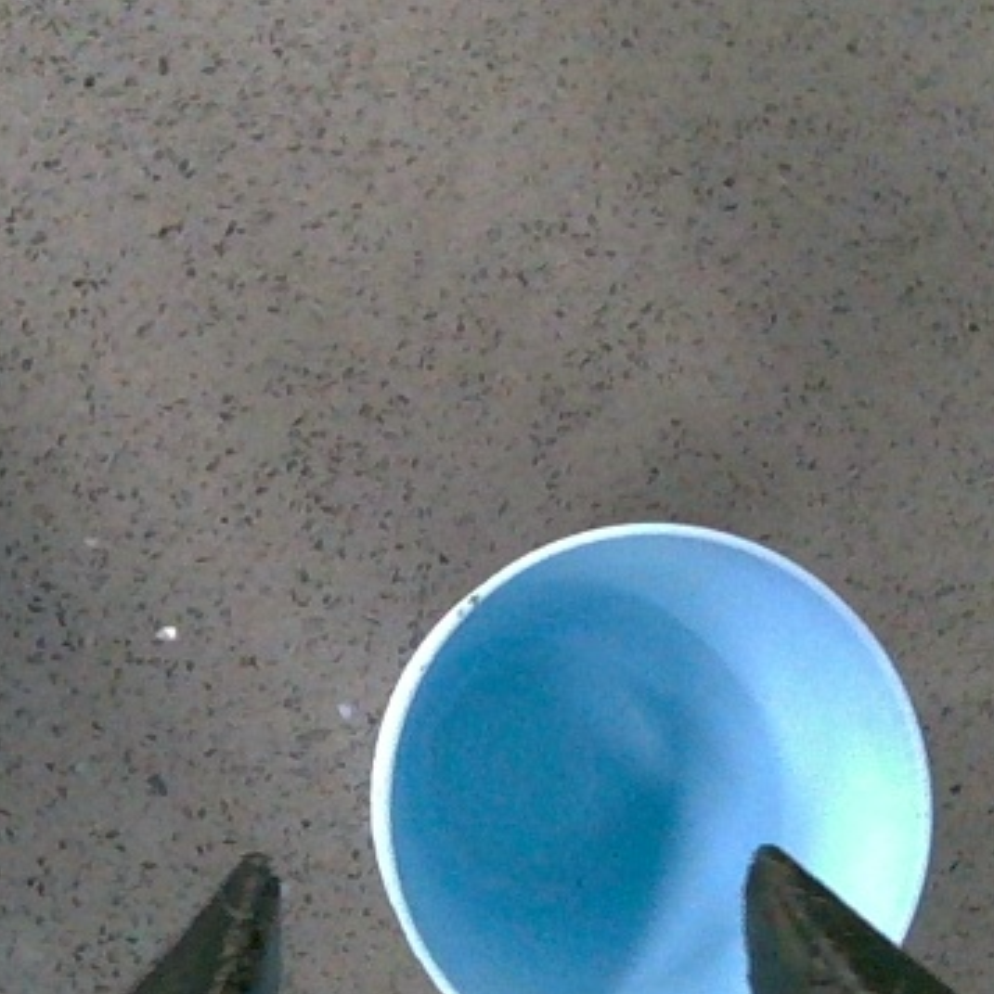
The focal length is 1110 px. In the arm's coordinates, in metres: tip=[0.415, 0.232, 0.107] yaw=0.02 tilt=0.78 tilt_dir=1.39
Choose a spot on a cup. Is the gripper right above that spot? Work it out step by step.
Cup: pixel (650, 703)
Where the gripper would land: (398, 883)
Offset right in the image ~ 0.063 m
Offset up in the image ~ 0.038 m
Image right, in the arm's axes = (cos(yaw), sin(yaw)) = (cos(0.02), sin(0.02)) = (1.000, 0.020)
Image up, in the arm's axes = (-sin(yaw), cos(yaw)) = (-0.020, 1.000)
Move = offset right * image right + offset up * image up = 0.063 * (1.000, 0.020) + 0.038 * (-0.020, 1.000) = (0.062, 0.039) m
Target = tip + move = (0.415, 0.232) + (0.062, 0.039) = (0.477, 0.271) m
Distance to move = sqrt(0.062**2 + 0.039**2) = 0.073 m
Lined up (within 0.02 m)? 0.073 >= 0.02, so no
